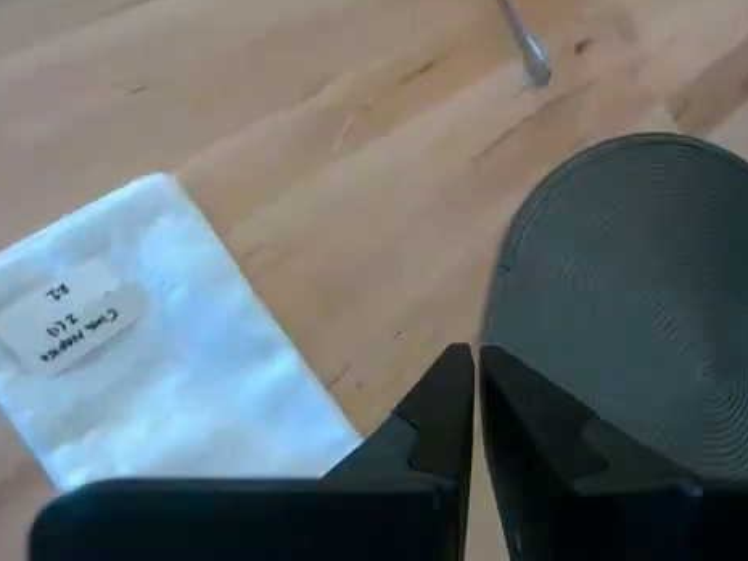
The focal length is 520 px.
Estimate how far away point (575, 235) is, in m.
0.364
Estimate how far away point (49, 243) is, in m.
0.254
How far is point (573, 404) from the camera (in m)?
0.076
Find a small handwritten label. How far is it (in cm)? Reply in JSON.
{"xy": [69, 323], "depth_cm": 25.2}
